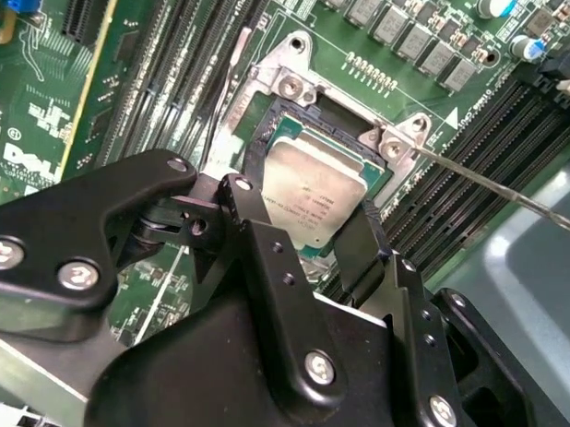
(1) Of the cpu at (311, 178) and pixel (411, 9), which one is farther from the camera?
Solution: The cpu at (311, 178)
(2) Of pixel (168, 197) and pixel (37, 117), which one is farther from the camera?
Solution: Pixel (37, 117)
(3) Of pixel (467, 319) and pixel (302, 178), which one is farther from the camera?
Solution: Pixel (302, 178)
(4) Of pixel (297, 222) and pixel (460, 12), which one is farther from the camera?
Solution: Pixel (297, 222)
